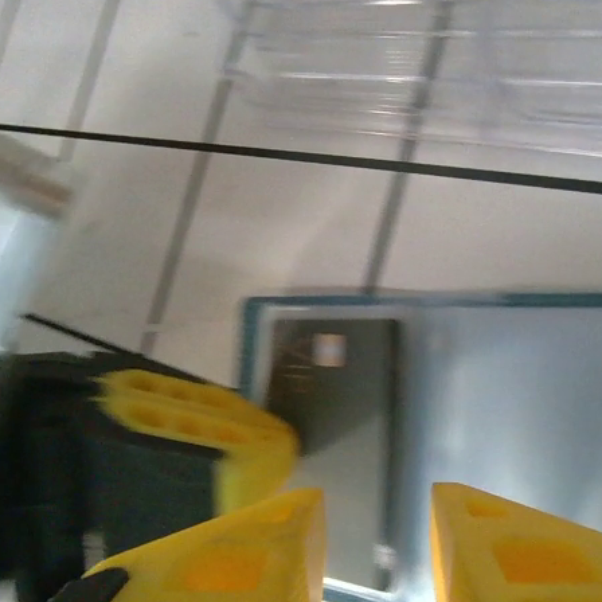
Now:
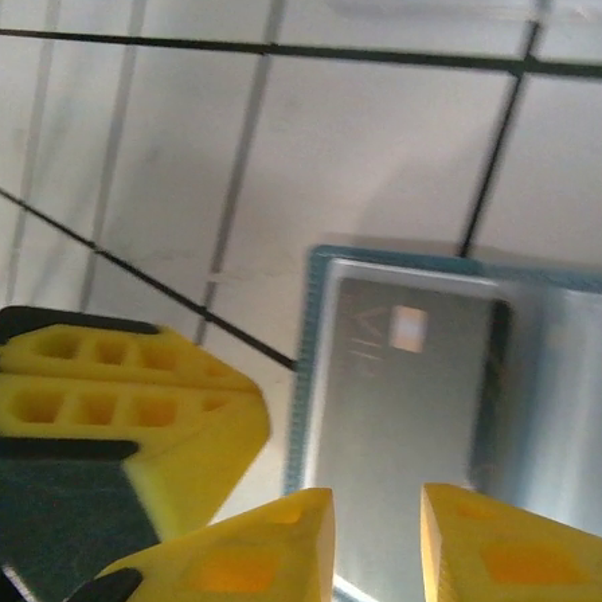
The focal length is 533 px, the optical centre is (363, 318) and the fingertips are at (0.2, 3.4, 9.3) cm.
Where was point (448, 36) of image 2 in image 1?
[346, 145]
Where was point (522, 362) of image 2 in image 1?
[413, 363]
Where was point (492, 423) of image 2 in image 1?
[397, 413]
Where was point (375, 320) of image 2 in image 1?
[304, 348]
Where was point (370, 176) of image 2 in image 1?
[291, 243]
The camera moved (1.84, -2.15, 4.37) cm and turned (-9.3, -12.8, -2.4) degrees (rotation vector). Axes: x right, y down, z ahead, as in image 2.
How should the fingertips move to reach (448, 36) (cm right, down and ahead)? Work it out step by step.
Same point in image 1: (346, 145)
Lens distortion: small
Without the rotation = (346, 145) rotated by (9.3, 12.8, 2.4) degrees = (480, 40)
Disparity in x = 480 − 448 = 32 px
Pixels from centre = 480 − 363 = 117 px
Depth = (focal length × move right − pixels from centre × move ahead) / disparity = (533 × 1.84 − 117 × 4.37) / 32 = (980.72 − 511.29) / 32 = 469.43 / 32 = 14.7 cm
Right of the camera = (x − centre x) × depth / focal length = (448 − 363) × 14.7 / 533 = 2.3 cm
Down from the camera = (y − centre y) × depth / focal length = (36 − 318) × 14.7 / 533 = -7.8 cm
Offset = (right, down, depth) − fingertips = (2.3, -7.8, 14.7) − (0.2, 3.4, 9.3) = (2.1, -11.2, 5.4) cm
Between the fingers? no
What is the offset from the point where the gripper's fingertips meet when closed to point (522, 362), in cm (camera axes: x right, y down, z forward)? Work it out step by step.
Same point in image 1: (413, 363)
Lens distortion: small
Without the rotation = (413, 363) rotated by (9.3, 12.8, 2.4) degrees = (538, 281)
Disparity in y = 281 − 362 = -81 px
Pixels from centre = 281 − 318 = -37 px
Depth = (focal length × move down − pixels from centre × move ahead) / disparity = (533 × (-2.15) − (-37) × 4.37) / (-81) = (-1145.95 − (-161.69)) / (-81) = -984.26 / (-81) = 12.2 cm
Right of the camera = (x − centre x) × depth / focal length = (522 − 363) × 12.2 / 533 = 3.6 cm
Down from the camera = (y − centre y) × depth / focal length = (362 − 318) × 12.2 / 533 = 1.0 cm
Offset = (right, down, depth) − fingertips = (3.6, 1.0, 12.2) − (0.2, 3.4, 9.3) = (3.4, -2.4, 2.9) cm
Between the fingers? no
